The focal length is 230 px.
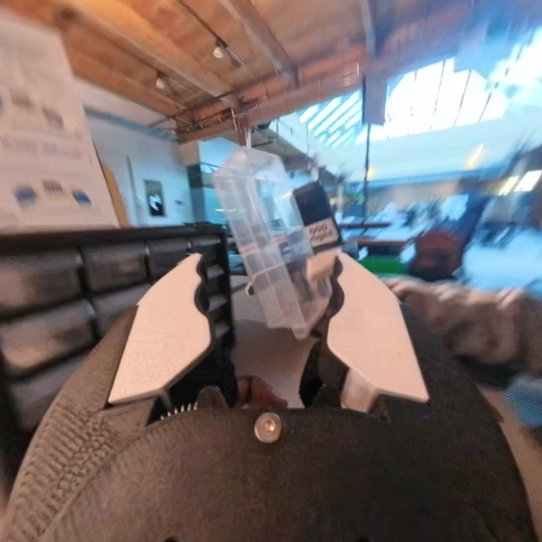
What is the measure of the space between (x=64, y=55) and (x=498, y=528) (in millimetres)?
744

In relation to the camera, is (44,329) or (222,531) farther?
(44,329)

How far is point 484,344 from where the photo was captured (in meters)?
0.275

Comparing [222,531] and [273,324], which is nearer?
[222,531]

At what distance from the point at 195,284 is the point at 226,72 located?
201.81 inches

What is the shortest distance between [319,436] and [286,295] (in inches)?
5.01

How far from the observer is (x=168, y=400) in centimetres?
6.1

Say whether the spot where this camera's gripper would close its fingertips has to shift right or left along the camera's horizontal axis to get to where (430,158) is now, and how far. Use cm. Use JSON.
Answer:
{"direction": "right", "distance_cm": 282.7}

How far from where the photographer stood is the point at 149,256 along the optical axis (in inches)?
9.78

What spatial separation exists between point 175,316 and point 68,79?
63.1 cm

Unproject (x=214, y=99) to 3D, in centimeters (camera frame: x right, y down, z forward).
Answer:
(-107.9, -326.0, 431.5)

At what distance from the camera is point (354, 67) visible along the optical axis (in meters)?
3.527

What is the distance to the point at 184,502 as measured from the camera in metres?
0.040

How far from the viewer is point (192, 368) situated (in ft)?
0.215

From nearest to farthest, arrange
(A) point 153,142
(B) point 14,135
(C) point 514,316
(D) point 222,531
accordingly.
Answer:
(D) point 222,531 < (C) point 514,316 < (B) point 14,135 < (A) point 153,142

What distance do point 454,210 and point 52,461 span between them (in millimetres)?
5140

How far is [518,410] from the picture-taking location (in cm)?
24.5

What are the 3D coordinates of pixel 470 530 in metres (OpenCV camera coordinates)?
(0.032, 0.042, 0.037)

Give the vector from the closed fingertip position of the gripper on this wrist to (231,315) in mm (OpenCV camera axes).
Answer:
(-64, 82, 231)

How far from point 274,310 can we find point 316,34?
15.016ft

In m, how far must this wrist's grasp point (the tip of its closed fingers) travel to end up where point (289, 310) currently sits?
0.054

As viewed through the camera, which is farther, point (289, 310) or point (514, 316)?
point (514, 316)

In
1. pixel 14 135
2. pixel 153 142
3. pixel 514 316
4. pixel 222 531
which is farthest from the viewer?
pixel 153 142

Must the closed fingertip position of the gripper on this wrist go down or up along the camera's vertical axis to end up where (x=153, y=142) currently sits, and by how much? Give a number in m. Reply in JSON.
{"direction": "up", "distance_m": 2.786}

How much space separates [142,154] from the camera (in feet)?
15.629

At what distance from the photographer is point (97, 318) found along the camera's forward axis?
8.08 inches

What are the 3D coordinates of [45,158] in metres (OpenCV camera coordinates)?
(-0.389, -0.194, 0.392)
